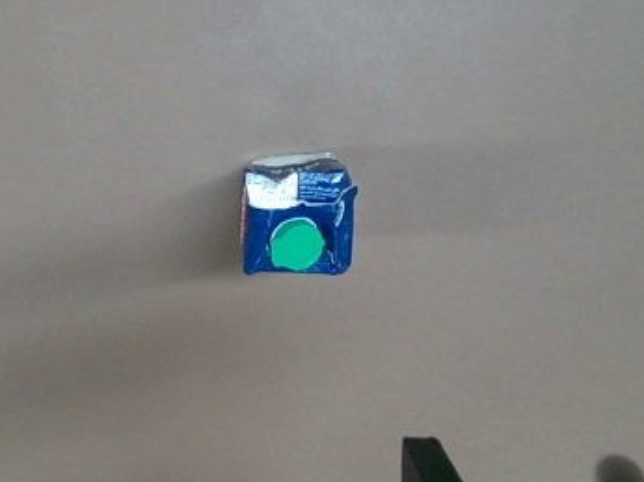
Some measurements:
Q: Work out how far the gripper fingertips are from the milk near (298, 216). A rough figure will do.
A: 0.29 m
